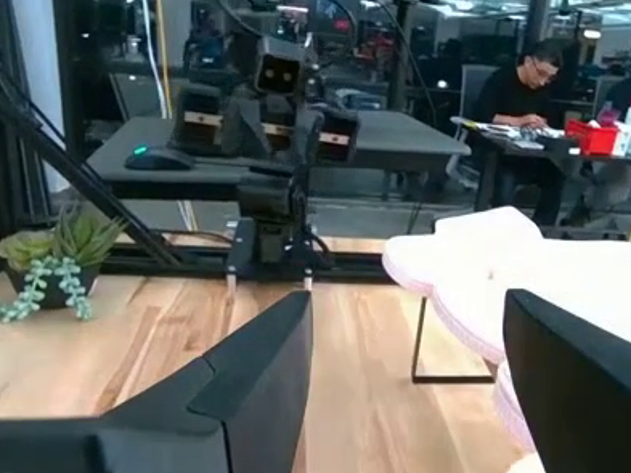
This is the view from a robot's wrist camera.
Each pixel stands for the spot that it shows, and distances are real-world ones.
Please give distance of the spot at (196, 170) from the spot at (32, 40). 266.6 cm
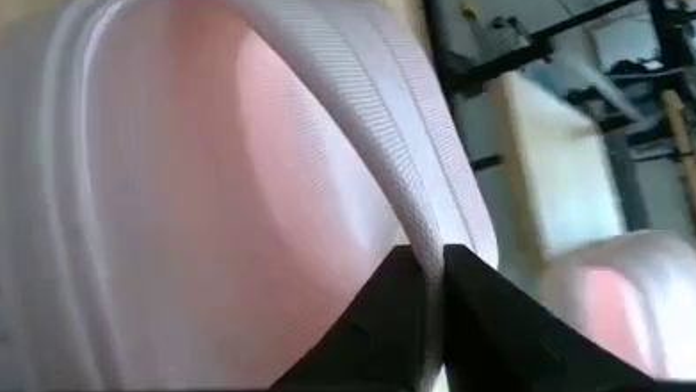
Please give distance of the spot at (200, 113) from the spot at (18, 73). 3.9 cm
